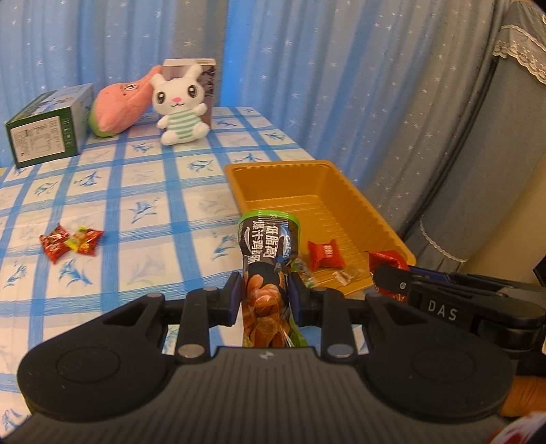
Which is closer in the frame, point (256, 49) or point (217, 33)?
point (217, 33)

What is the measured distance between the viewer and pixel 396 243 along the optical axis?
34.6cm

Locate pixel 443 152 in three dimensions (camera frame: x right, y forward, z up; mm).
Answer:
(890, 1028, 318)

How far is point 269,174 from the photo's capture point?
0.454m

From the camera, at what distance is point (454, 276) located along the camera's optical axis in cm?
15.9

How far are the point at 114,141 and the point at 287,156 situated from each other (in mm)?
448

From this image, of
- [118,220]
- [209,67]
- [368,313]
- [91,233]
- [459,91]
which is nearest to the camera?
[368,313]

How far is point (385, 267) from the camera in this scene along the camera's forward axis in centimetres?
19.0

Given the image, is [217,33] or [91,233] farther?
[217,33]

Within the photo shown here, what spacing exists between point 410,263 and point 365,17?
0.850 metres

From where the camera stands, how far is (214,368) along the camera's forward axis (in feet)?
0.175

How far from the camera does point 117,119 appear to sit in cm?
51.9

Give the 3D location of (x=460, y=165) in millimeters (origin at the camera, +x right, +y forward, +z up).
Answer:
(915, 927, 240)

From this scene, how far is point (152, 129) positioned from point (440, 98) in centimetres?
119.6

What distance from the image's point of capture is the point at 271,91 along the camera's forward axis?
0.839 m

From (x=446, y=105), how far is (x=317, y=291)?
4.152 ft

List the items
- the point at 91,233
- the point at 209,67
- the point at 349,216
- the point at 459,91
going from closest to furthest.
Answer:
the point at 91,233, the point at 349,216, the point at 209,67, the point at 459,91

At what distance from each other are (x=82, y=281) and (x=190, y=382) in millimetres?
337

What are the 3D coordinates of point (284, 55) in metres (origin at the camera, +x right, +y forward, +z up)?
(0.060, 0.735, 0.540)

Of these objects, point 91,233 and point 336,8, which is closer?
point 91,233

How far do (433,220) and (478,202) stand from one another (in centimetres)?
28.8

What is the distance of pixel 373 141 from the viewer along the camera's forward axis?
104.8 cm

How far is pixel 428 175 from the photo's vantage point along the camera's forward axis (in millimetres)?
1122
